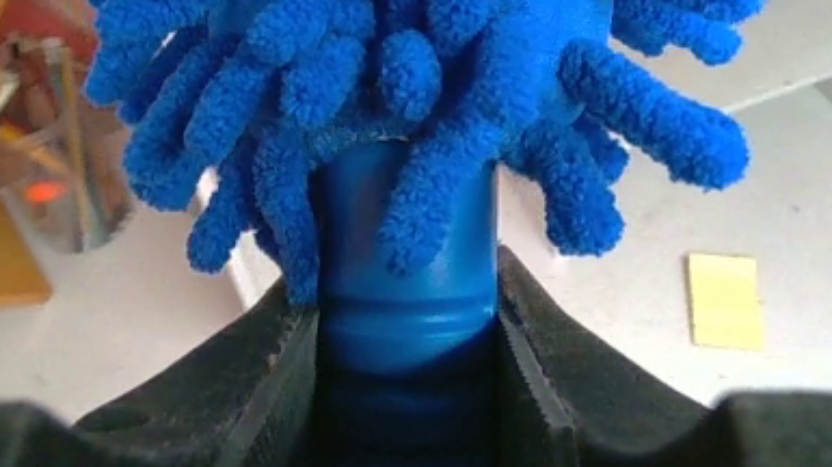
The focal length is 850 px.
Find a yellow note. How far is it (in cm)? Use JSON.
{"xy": [722, 282], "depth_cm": 67.4}
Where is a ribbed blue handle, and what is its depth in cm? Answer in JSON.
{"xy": [409, 465], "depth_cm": 10.8}
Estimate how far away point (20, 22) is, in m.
0.746
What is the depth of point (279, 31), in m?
0.098
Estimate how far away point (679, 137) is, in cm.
10.1
